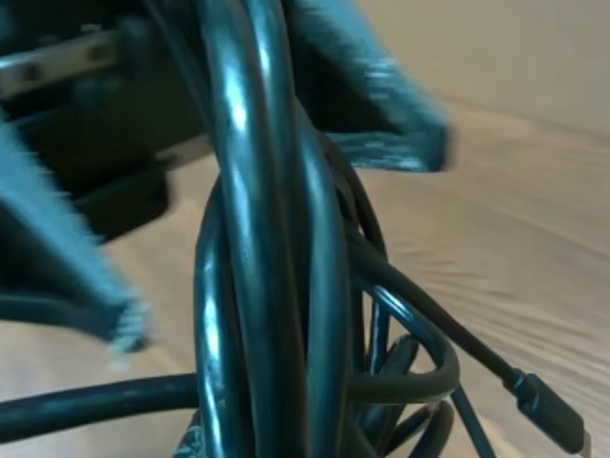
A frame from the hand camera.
Prompt: Pixel (59, 293) or pixel (385, 27): which one is farther away from the camera?
Response: pixel (385, 27)

Prompt: Is pixel (423, 213) more distant from the camera than 32 centimetres?
Response: Yes

Prompt: Looking at this photo, would you say pixel (457, 156) is nearer to the camera than pixel (530, 201)?
Response: No

Prompt: Say which is nearer to the lens: pixel (323, 427) or pixel (541, 445).
Response: pixel (323, 427)

Prompt: Straight-line distance, pixel (385, 27) to pixel (541, 445) (cm)? Digits only.
Response: 67.3

Prompt: Could you work out the distance between pixel (59, 293) and pixel (423, 213) (cm)? Digits only.
Response: 63.2

